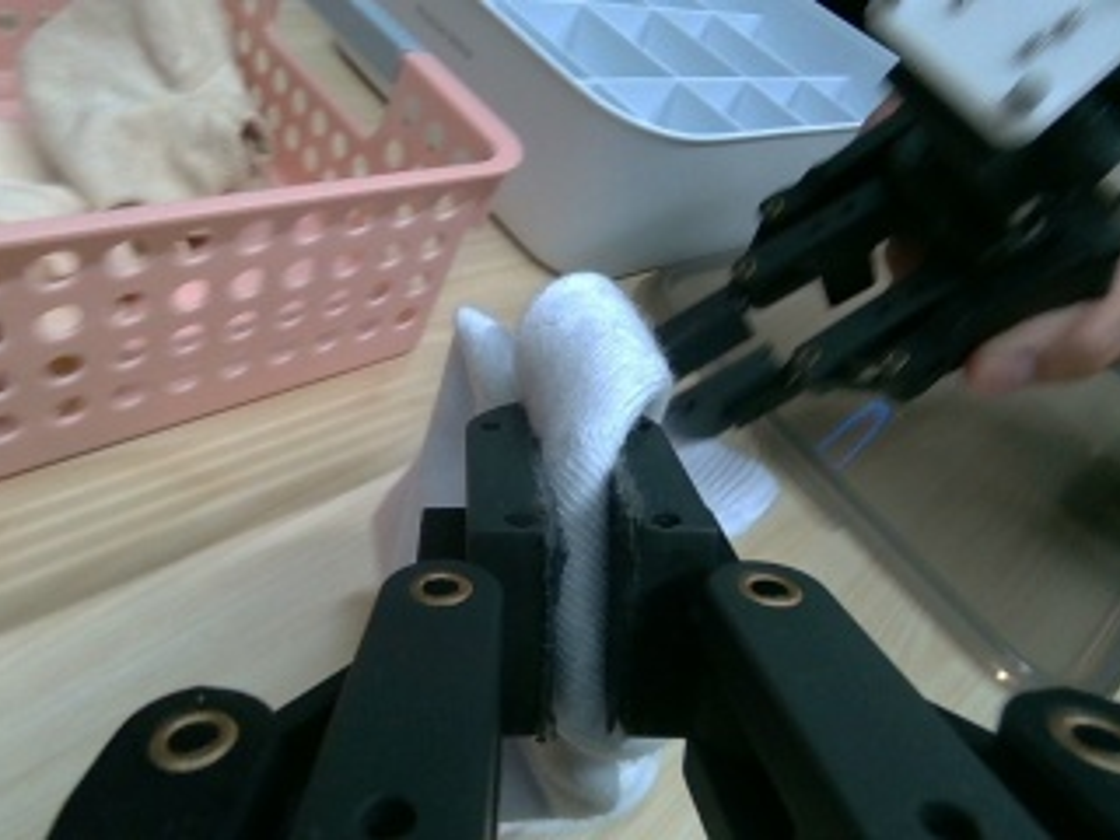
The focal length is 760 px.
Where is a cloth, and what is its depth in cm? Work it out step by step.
Position in the image: (152, 134)
Edge pixels: (29, 113), (244, 84)
Span in pixels = √((244 - 29)² + (113 - 84)²) = 217 px
Actual span ≈ 7.0 cm
Depth = focal length × actual span / span in pixels = 760 × 7.0 / 217 = 24.5 cm
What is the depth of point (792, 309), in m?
0.375
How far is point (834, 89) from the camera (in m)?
0.477
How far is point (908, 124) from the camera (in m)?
0.220
